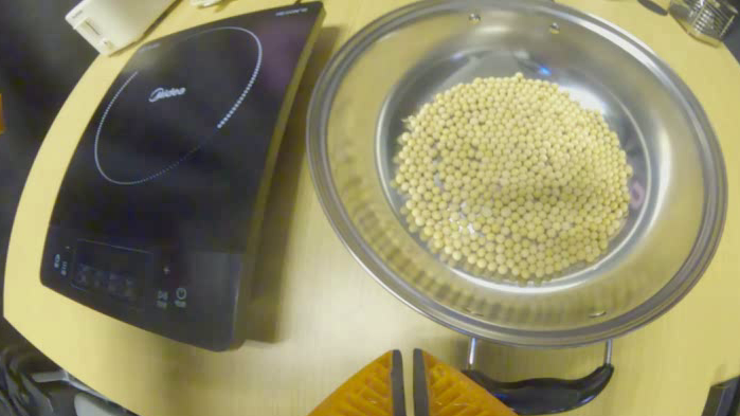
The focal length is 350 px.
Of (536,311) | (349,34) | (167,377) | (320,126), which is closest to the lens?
(536,311)

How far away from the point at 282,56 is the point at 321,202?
0.166 m

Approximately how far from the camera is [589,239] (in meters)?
0.202

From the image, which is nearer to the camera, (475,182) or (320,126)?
(320,126)

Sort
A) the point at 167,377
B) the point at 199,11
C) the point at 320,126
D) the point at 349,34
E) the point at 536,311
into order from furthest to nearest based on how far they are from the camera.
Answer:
the point at 199,11 > the point at 349,34 > the point at 167,377 > the point at 320,126 > the point at 536,311

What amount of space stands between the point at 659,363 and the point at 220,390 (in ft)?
1.119

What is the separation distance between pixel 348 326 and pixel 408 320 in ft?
0.132

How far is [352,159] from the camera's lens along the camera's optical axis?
0.214 meters

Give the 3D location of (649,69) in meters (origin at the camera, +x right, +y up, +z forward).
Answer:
(0.206, 0.124, 0.171)

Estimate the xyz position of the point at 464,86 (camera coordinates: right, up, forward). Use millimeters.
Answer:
(76, 115, 258)

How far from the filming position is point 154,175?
21.7 centimetres

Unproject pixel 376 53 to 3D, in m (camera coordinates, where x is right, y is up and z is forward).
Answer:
(0.002, 0.126, 0.221)

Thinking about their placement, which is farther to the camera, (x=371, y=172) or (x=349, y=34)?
(x=349, y=34)

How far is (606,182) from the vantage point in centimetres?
21.2

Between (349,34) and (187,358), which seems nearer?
(187,358)

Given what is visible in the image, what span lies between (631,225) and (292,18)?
0.353 m

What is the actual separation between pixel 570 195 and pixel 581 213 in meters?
0.018

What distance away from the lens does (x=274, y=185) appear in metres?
0.267

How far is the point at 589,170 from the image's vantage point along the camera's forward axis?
0.219 m

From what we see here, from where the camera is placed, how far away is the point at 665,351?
163mm

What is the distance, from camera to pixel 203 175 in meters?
0.212

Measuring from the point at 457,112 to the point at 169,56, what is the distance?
11.59 inches

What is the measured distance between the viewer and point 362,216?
0.612 feet
